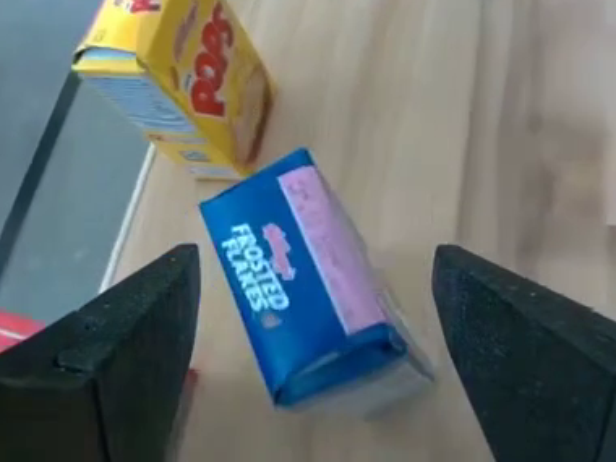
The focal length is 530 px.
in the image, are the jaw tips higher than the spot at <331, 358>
Yes
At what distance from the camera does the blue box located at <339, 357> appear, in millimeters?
141mm
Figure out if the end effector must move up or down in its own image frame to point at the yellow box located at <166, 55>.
Up
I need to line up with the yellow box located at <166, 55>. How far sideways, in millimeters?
Left 57mm
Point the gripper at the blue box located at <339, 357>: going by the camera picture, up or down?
Down
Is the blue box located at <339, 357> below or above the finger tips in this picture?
Below
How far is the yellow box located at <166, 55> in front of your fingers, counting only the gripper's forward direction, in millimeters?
139mm
